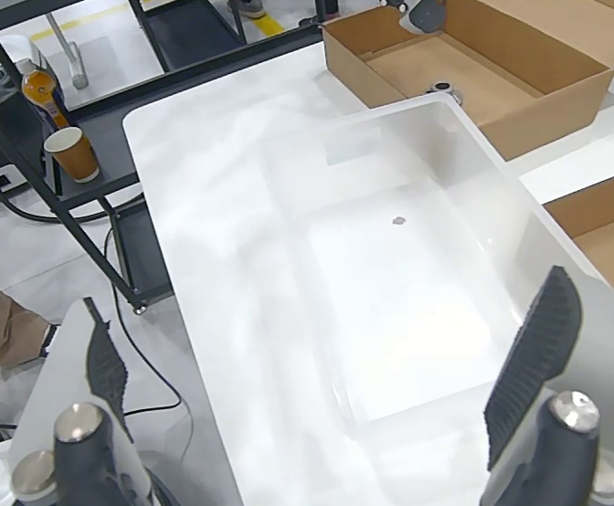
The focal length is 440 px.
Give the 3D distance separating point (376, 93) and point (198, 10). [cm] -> Around 207.4 cm, point to point.
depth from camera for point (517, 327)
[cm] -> It's about 35.9 cm away.
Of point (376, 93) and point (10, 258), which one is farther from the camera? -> Point (10, 258), it's more distant.
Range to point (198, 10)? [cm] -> The depth is 224.5 cm.
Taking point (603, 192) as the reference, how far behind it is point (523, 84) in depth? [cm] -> Estimated 19.5 cm.
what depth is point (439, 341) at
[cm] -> It's 36.4 cm away.
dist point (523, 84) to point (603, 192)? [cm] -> Roughly 26.3 cm in a straight line.
